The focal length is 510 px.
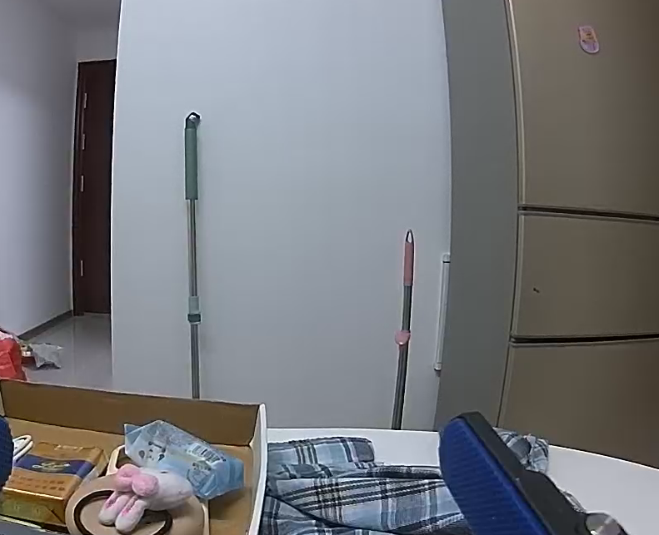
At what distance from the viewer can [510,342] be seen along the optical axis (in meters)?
0.967

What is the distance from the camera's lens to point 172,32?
4.234 ft

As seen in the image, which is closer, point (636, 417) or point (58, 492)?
point (58, 492)

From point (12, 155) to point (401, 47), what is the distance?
262.9cm

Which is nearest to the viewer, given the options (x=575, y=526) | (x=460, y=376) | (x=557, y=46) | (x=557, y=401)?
(x=575, y=526)

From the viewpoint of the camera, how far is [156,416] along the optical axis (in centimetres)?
38.5

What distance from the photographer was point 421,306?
56.32 inches

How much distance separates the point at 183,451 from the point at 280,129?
1.152 meters

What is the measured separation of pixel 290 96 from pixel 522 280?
788 millimetres

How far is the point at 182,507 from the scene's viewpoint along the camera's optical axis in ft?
0.836

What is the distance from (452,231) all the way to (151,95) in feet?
2.991

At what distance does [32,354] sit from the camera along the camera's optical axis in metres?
2.555

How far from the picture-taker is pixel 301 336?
140.4 centimetres

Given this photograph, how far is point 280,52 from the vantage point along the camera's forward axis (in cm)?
132.6

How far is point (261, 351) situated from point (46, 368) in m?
1.872

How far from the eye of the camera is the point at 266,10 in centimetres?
130.9

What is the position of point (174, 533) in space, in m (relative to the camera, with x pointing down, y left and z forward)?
(0.144, 0.077, 0.240)

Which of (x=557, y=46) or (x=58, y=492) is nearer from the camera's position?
(x=58, y=492)

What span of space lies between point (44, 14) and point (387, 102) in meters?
3.037

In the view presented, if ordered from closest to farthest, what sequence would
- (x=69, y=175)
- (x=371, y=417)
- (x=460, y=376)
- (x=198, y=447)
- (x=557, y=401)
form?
(x=198, y=447)
(x=557, y=401)
(x=460, y=376)
(x=371, y=417)
(x=69, y=175)

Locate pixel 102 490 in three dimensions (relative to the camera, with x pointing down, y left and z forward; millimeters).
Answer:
(134, 128, 260)

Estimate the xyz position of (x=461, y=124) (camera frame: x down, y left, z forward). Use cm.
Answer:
(-36.8, -35.6, 128.1)
